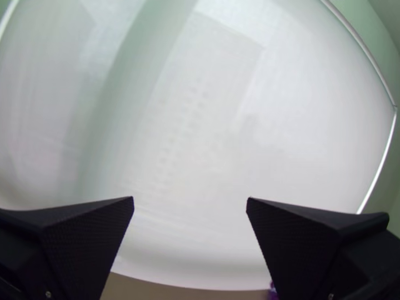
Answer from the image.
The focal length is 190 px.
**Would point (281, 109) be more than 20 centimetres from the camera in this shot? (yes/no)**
Yes.

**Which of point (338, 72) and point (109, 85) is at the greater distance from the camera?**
Point (338, 72).

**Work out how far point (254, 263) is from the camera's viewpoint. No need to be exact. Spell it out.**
Sixty-nine centimetres.

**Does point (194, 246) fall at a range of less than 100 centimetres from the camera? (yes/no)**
Yes.

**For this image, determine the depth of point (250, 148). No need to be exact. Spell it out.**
Fifty-four centimetres.

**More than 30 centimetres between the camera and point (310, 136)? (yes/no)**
Yes.

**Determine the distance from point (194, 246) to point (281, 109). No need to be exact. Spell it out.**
Fifty-two centimetres.

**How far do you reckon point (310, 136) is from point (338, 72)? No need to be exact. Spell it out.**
Twenty-nine centimetres.

